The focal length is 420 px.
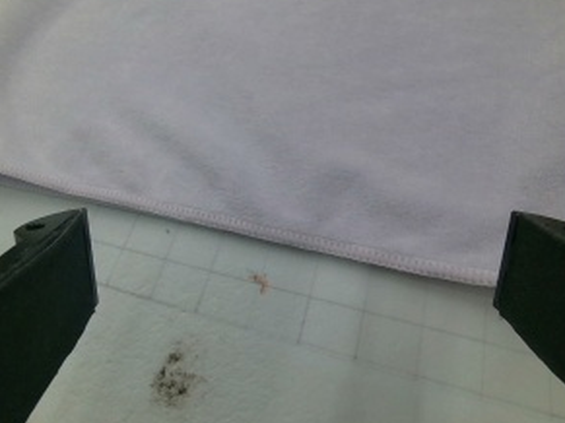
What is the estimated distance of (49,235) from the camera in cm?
7.9

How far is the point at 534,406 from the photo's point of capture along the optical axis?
164 mm

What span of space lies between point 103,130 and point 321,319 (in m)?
0.163

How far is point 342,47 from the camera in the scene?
0.255 meters

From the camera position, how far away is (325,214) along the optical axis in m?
0.206

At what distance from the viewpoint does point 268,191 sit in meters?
0.213

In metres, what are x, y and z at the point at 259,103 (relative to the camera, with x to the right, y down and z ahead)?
(-0.014, -0.061, 0.239)

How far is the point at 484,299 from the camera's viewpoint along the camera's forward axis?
0.600 feet

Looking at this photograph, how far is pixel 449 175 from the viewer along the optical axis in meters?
0.211

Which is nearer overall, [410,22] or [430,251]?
[430,251]

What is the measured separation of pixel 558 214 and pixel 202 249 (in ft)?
0.536

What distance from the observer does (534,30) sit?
249 millimetres

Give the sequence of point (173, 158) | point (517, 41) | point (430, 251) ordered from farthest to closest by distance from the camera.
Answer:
point (517, 41) → point (173, 158) → point (430, 251)

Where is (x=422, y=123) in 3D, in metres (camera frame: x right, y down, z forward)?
(0.073, -0.047, 0.226)

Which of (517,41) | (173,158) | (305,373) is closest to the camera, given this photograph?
(305,373)

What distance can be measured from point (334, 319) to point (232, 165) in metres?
0.093

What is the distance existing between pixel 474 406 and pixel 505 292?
0.089m

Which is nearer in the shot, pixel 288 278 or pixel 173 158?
pixel 288 278

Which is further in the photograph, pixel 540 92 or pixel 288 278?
pixel 540 92

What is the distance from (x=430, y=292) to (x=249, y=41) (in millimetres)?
182

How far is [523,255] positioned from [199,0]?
0.888 feet

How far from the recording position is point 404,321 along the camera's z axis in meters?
0.181

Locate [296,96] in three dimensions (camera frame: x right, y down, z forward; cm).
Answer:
(0.7, -6.6, 24.0)
